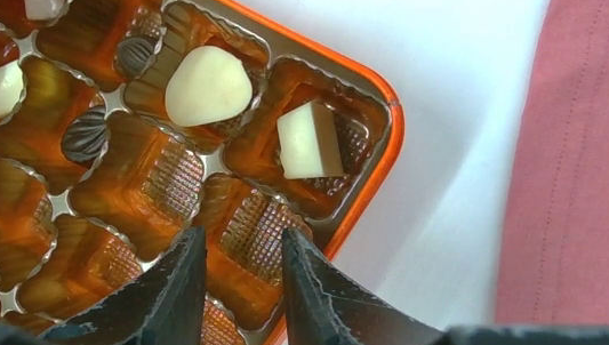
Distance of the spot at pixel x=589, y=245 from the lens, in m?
0.190 metres.

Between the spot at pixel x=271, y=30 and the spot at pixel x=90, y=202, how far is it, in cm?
Around 9.6 centimetres, point to point.

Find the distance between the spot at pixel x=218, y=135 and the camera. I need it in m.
About 0.191 metres.

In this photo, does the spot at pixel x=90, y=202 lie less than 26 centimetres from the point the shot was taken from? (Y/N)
Y

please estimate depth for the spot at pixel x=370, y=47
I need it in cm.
20.4 centimetres from the camera.

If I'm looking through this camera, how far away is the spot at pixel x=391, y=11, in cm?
20.3 centimetres from the camera.

